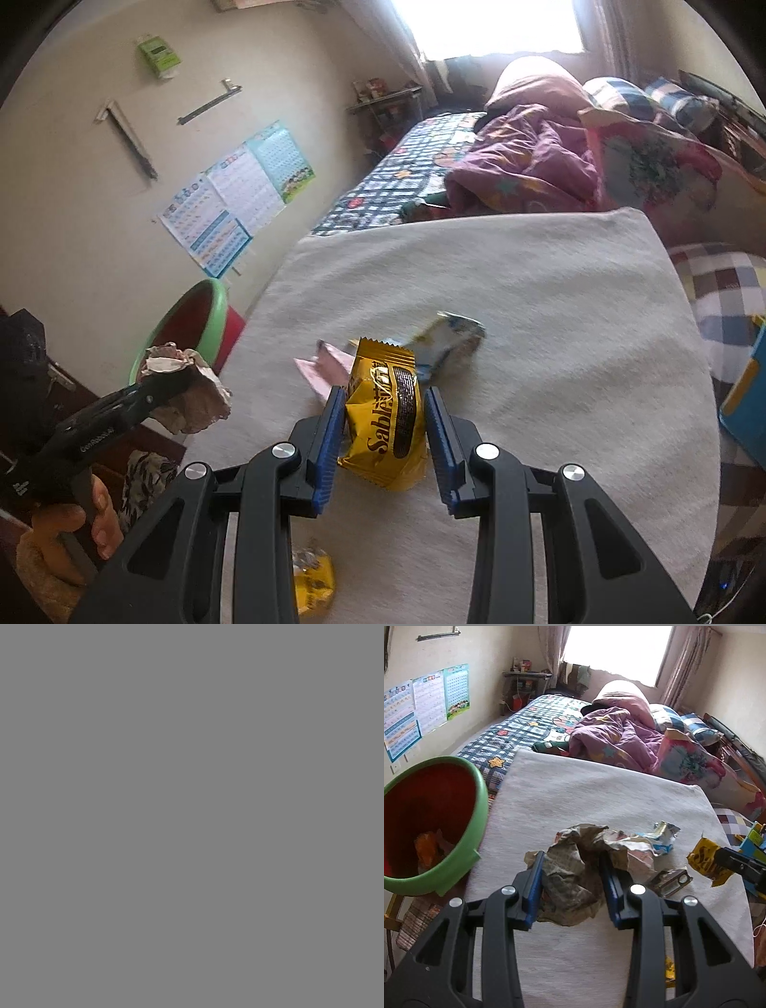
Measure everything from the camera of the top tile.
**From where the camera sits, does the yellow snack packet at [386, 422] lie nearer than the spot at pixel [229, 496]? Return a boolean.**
false

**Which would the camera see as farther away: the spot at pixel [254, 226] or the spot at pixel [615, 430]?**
the spot at pixel [254, 226]

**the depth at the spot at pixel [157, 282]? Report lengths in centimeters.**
126.7 cm

